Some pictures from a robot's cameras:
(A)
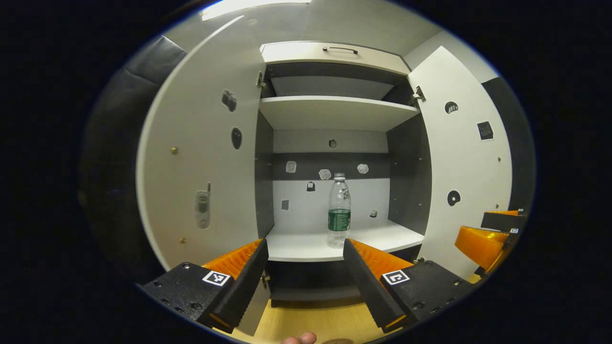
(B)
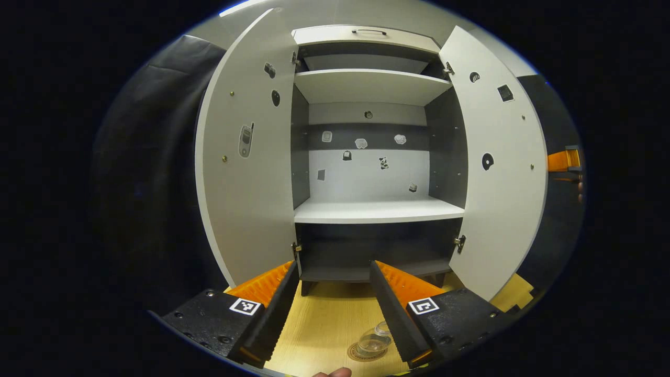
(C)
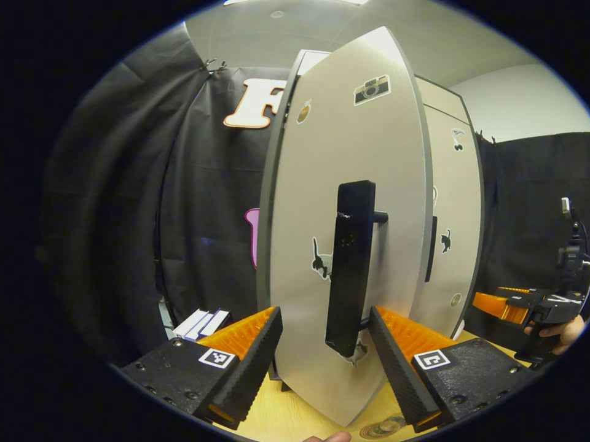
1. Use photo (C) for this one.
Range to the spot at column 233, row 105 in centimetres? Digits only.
64.3
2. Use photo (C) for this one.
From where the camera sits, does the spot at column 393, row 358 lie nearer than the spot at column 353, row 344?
Yes.
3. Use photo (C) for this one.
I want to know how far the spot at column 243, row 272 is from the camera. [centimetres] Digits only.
67.4
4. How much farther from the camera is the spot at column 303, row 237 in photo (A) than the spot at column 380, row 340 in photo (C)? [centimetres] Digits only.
36.4
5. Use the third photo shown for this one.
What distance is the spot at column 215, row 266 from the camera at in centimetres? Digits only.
65.6
